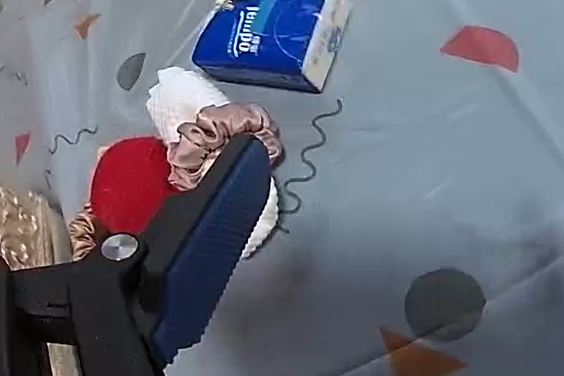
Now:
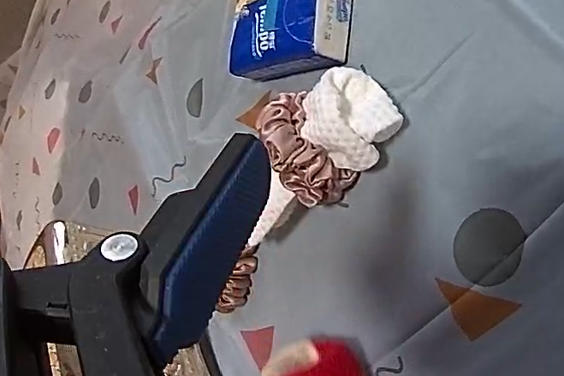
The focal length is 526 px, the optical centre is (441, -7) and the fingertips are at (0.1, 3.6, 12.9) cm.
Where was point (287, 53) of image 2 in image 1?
[269, 63]
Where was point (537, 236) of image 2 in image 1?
[496, 303]
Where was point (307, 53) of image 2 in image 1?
[291, 70]
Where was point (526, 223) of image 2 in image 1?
[487, 289]
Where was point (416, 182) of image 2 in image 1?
[377, 226]
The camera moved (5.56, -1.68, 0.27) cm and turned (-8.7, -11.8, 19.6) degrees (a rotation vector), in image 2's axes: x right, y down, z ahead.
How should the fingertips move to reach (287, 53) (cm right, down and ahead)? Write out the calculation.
Same point in image 1: (269, 63)
Lens distortion: small
With the camera's turn undone = (269, 63) rotated by (8.7, 11.8, -19.6) degrees = (401, 16)
Parallax in x = 401 − 287 = 114 px
Pixels from centre = 401 − 441 = -40 px
Depth = (focal length × move right − pixels from centre × move ahead) / parallax = (526 × 5.56 − (-40) × 0.27) / 114 = (2924.56 − (-10.8)) / 114 = 2935.36 / 114 = 25.7 cm
Right of the camera ≈ -7.8 cm
Down from the camera ≈ 3.1 cm
Offset = (right, down, depth) − fingertips = (-7.8, 3.1, 25.7) − (0.1, 3.6, 12.9) = (-7.9, -0.5, 12.8) cm
Would the fingertips close on that exact spot? no
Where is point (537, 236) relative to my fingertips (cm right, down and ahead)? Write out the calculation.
Same point in image 1: (496, 303)
Lens distortion: too large to triangulate
Estimated depth ≈ 17.4 cm
Right of the camera ≈ 3.5 cm
Down from the camera ≈ 8.8 cm
Offset = (right, down, depth) − fingertips = (3.5, 8.8, 17.4) − (0.1, 3.6, 12.9) = (3.4, 5.2, 4.5) cm
Would the fingertips close on that exact spot? no
